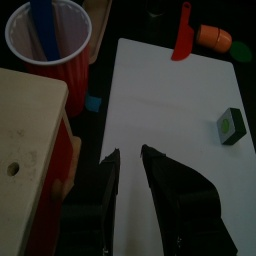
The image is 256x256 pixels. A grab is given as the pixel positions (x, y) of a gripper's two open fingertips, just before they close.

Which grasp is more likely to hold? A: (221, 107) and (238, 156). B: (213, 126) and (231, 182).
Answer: A

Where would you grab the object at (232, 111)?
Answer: [[213, 109], [237, 156]]

